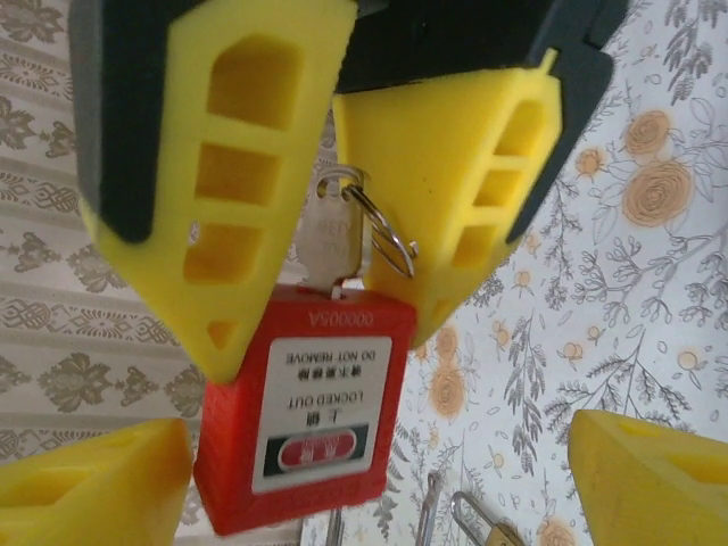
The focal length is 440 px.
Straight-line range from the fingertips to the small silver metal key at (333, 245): 1.6 inches.
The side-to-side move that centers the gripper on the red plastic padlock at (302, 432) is 0.6 inches to the left.
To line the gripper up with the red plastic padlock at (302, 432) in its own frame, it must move 0.3 inches up.
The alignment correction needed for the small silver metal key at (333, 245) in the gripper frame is 0.3 inches to the left and 1.5 inches up.
